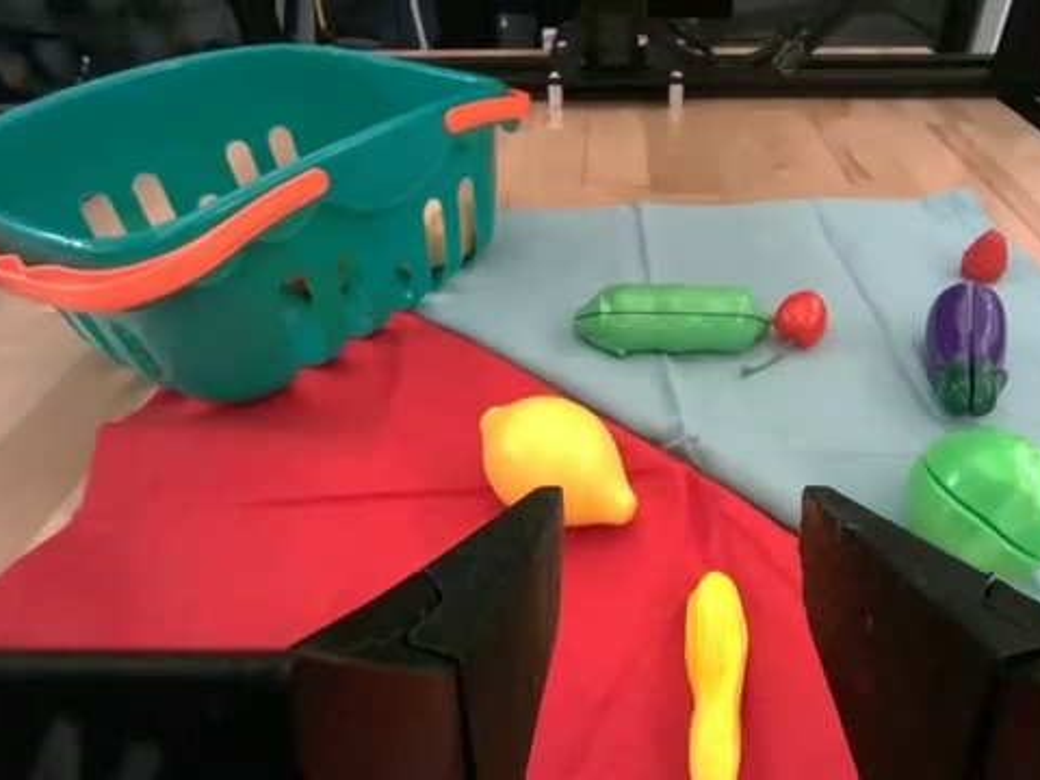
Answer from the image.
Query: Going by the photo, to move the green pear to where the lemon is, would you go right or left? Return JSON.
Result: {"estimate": "left"}
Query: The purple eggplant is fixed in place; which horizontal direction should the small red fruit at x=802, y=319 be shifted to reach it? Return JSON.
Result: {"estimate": "right"}
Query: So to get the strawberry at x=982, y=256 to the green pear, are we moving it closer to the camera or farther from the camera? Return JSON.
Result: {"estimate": "closer"}
